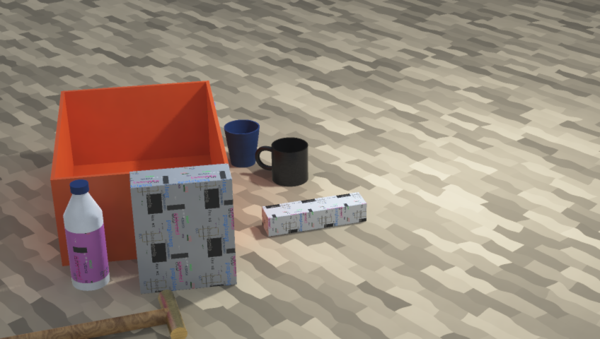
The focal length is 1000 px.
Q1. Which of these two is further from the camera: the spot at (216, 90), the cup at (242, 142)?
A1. Checking the spot at (216, 90) against the cup at (242, 142), the farther from the camera turns out to be the spot at (216, 90).

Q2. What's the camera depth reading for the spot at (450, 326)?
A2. Relative to the camera, the spot at (450, 326) sits at a depth of 1.58 m.

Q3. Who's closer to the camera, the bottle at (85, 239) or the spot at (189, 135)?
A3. Looking at the bottle at (85, 239) and the spot at (189, 135), the camera sits closer to the bottle at (85, 239).

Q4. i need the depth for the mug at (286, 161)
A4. From where the picture was taken, the mug at (286, 161) is about 1.98 m away.

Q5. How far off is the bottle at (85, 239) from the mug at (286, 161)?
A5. Taking depth into account, the mug at (286, 161) and the bottle at (85, 239) are 0.49 m apart.

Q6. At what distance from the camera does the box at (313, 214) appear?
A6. The box at (313, 214) appears at a camera distance of 1.84 m.

